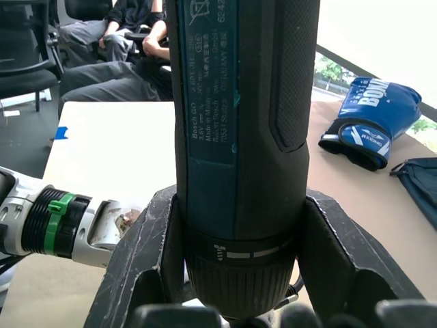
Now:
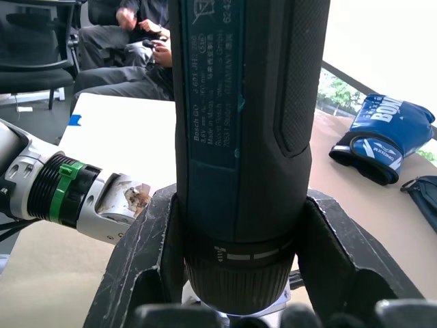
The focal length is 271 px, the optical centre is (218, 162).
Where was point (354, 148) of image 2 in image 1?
[342, 137]
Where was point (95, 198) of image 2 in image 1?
[87, 230]
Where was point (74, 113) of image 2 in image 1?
[60, 125]
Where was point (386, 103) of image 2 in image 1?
[372, 86]
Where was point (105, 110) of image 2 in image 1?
[91, 118]
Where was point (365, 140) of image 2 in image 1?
[353, 127]
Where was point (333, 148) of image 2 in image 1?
[322, 137]
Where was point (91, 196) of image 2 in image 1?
[83, 229]
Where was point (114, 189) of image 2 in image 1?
[105, 218]
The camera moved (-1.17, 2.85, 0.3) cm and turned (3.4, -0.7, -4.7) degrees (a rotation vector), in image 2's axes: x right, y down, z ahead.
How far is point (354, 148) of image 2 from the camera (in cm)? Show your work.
Same point in image 1: (342, 137)
Lens distortion: small
Without the rotation = (342, 137) rotated by (-3.4, 0.7, 4.7) degrees = (347, 163)
Shift in y = 163 - 148 = 15 px
Pixels from centre = 163 - 162 = 1 px
Depth = (focal length * move down - pixels from centre * move ahead) / shift = (271 * 2.85 - 1 * 0.3) / 15 = (772.35 - 0.3) / 15 = 772.05 / 15 = 51.5 cm
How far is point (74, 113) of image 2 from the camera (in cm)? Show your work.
Same point in image 1: (60, 125)
Lens distortion: small
Without the rotation = (60, 125) rotated by (-3.4, 0.7, 4.7) degrees = (68, 129)
Shift in y = 129 - 113 = 16 px
Pixels from centre = 129 - 162 = -33 px
Depth = (focal length * move down - pixels from centre * move ahead) / shift = (271 * 2.85 - (-33) * 0.3) / 16 = (772.35 - (-9.9)) / 16 = 782.25 / 16 = 48.9 cm
